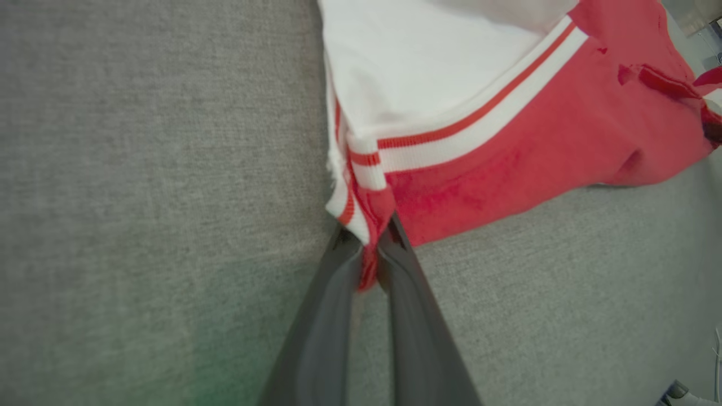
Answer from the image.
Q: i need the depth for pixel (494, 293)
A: 4.3 in
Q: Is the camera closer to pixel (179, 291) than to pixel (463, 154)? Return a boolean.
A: true
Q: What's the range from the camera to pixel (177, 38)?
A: 3.3 in
